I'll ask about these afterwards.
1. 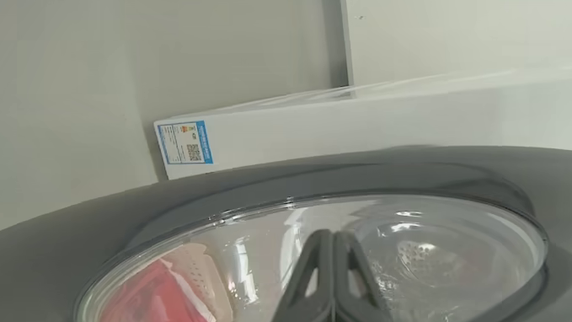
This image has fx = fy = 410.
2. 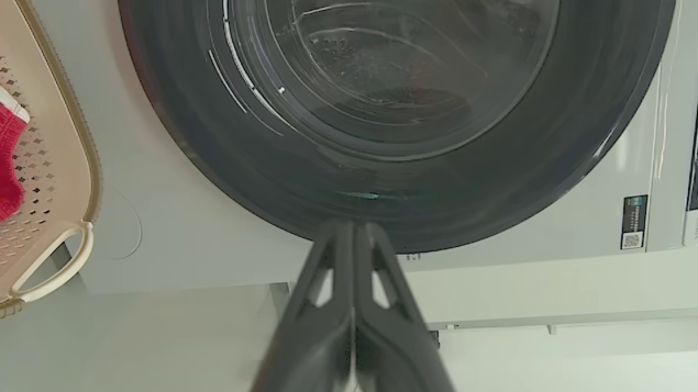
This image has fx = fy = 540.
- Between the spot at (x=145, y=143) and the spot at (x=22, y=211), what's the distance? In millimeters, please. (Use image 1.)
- Approx. 202 millimeters.
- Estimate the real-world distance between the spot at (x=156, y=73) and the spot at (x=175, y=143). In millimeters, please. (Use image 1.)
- Approx. 121 millimeters.
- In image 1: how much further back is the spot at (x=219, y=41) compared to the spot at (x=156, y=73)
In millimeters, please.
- Approx. 111 millimeters.
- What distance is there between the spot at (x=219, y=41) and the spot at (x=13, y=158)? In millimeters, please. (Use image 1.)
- Approx. 408 millimeters.
